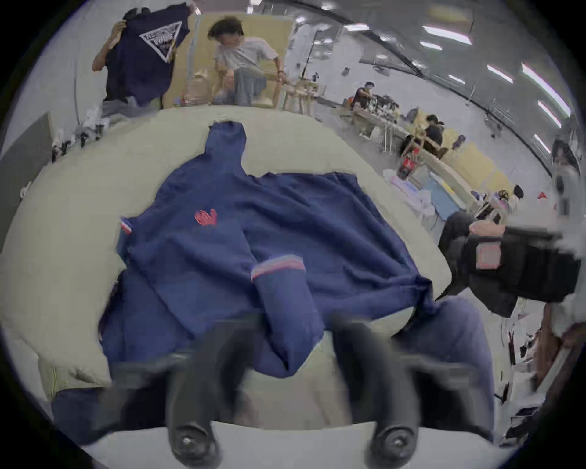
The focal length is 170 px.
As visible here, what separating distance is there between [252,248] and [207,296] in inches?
3.78

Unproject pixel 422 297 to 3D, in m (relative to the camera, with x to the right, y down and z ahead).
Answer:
(0.249, 0.120, 0.259)

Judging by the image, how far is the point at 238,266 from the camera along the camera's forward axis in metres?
0.208

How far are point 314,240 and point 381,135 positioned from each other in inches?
148.18

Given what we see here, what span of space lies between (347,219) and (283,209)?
13.9 cm

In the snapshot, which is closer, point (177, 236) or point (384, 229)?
point (177, 236)

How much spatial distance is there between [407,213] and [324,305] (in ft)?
1.470

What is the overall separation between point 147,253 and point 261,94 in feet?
5.102

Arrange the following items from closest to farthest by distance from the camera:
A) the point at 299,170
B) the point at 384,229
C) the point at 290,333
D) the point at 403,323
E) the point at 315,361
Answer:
the point at 290,333
the point at 315,361
the point at 403,323
the point at 384,229
the point at 299,170

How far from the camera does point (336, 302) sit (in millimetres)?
236

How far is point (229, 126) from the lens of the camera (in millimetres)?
492

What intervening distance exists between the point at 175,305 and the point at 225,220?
15.0cm

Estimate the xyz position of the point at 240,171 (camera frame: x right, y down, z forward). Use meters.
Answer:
(-0.117, -0.142, 0.359)

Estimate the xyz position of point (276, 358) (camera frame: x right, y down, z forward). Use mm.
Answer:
(-19, 138, 163)

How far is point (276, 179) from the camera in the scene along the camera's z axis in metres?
0.364

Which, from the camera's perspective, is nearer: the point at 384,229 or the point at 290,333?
the point at 290,333

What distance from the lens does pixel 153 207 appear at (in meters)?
0.242

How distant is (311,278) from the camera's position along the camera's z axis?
0.821 feet

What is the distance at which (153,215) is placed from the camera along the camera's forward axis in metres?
0.225

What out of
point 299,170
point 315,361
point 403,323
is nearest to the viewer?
point 315,361

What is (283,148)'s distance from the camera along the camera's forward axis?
1.747 feet

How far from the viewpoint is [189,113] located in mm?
654

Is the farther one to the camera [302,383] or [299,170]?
[299,170]
